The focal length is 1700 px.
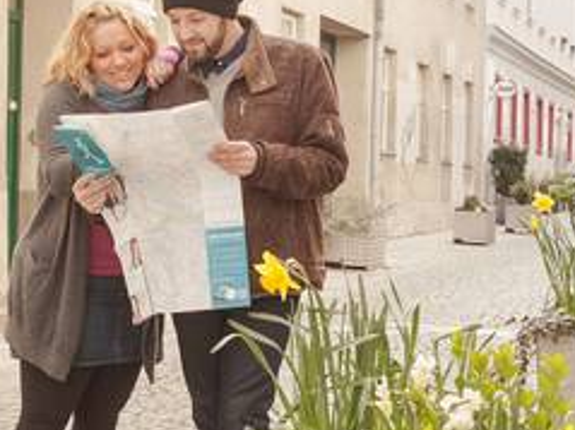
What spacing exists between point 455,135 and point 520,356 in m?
25.7

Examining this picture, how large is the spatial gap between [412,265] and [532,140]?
21948mm

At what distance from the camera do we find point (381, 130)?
2587 centimetres

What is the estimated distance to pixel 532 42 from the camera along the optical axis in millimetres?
41436

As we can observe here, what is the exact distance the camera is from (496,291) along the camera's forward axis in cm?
1649

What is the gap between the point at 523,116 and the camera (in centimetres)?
4001

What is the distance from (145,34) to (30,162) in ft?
32.4

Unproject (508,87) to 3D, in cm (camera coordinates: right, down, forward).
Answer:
(413, -239, 3205)

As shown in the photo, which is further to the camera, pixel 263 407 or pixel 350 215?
pixel 350 215

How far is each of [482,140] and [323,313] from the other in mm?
30796

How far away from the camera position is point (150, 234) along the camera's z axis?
4185mm

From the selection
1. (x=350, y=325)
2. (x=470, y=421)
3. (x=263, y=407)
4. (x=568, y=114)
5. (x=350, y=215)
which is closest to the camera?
(x=470, y=421)

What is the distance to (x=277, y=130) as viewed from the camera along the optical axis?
14.1ft

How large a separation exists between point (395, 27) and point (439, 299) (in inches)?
462

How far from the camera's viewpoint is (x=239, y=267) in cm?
416

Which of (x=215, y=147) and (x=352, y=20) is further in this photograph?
(x=352, y=20)

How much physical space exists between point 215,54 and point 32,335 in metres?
0.87

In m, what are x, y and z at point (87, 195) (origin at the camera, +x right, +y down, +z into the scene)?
(-0.49, -0.05, 4.14)

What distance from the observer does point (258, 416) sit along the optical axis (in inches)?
168

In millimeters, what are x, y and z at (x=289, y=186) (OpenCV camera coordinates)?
(6, -72, 4214)

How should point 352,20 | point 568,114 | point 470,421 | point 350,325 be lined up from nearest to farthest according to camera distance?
1. point 470,421
2. point 350,325
3. point 352,20
4. point 568,114

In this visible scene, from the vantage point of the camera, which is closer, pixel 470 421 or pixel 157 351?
pixel 470 421

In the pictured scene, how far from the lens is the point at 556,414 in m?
3.13
